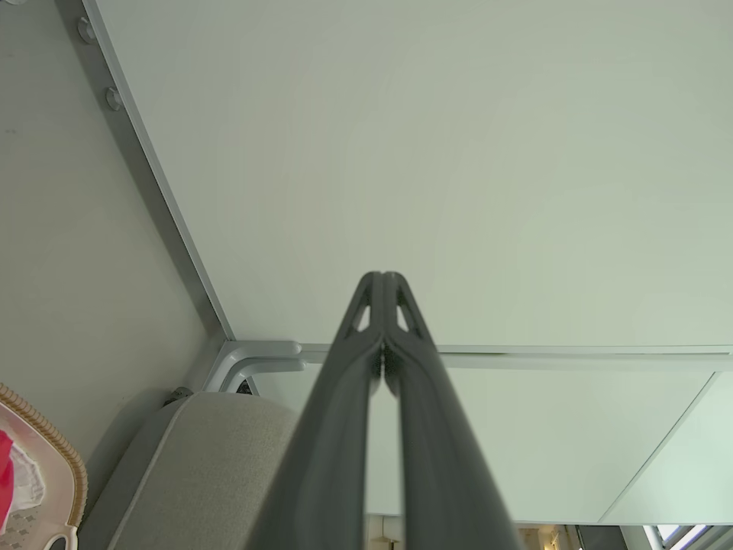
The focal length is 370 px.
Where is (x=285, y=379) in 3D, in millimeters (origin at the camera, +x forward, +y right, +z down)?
(983, -212, 275)

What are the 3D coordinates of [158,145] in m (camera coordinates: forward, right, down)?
(0.687, -0.374, -0.233)

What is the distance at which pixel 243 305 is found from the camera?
0.878 metres

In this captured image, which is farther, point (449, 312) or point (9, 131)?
point (449, 312)

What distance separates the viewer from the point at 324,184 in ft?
2.295

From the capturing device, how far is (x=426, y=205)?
699mm

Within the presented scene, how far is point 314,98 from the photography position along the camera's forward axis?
0.619 m

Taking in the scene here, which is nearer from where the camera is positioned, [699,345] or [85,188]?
[85,188]

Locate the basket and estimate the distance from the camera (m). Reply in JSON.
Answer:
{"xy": [46, 443], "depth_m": 0.368}

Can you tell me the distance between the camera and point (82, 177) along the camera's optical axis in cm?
59.2

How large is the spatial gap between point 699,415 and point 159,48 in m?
1.412

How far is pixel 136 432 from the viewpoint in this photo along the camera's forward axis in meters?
0.657

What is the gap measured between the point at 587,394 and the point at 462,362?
0.327m

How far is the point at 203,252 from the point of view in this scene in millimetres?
805

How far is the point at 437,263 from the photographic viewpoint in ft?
2.515

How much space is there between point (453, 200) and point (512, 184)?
0.102 m

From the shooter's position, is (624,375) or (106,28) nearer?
(106,28)

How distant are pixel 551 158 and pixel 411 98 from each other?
0.806 feet
